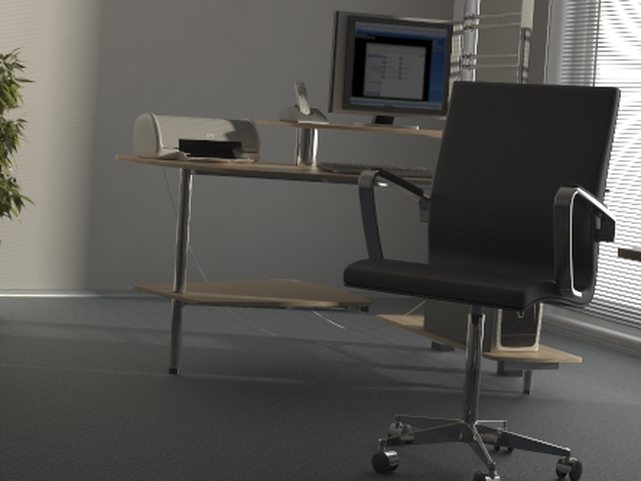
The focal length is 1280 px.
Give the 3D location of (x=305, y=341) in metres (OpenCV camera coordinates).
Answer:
(-0.06, 0.41, 5.26)

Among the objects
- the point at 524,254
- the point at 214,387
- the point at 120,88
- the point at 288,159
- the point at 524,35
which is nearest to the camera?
the point at 524,254

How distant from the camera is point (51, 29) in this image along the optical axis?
229 inches

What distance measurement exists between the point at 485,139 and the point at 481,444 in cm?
88

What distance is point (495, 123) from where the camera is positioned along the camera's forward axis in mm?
3715

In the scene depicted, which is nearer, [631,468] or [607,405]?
[631,468]

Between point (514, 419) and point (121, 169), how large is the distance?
260cm

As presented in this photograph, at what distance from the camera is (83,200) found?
5.98 meters

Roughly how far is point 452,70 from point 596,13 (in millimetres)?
1441

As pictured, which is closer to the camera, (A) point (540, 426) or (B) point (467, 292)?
(B) point (467, 292)

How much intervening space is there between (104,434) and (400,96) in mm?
1882

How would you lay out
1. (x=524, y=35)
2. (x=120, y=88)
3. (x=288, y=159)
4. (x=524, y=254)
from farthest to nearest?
(x=288, y=159), (x=120, y=88), (x=524, y=35), (x=524, y=254)

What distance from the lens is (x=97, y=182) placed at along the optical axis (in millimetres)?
6000

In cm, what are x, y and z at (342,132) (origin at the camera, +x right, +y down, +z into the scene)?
(11, -55, 654)

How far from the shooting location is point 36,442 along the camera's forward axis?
11.2 ft

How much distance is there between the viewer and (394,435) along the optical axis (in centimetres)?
372

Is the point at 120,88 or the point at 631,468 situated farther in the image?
the point at 120,88

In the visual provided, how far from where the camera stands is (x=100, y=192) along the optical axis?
601cm

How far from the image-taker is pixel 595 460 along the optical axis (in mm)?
3732

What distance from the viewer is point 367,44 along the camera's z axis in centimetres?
474

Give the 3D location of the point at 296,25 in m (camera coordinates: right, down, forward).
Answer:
(-0.12, -1.07, 6.36)

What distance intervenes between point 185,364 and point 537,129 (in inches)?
64.3

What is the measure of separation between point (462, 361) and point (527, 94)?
5.41 ft
